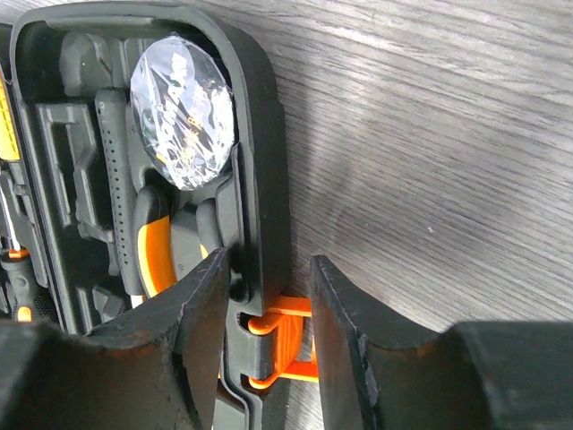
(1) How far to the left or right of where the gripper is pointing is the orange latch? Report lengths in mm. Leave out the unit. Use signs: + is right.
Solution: 7
